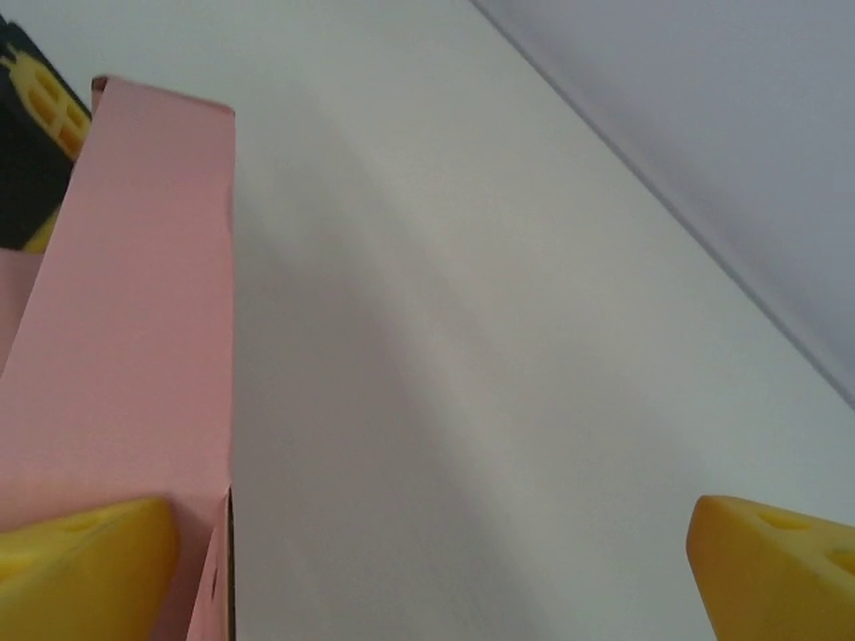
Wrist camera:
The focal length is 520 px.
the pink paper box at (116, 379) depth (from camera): 10.7 centimeters
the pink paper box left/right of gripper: left
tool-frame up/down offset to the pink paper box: up: 1.5 centimeters
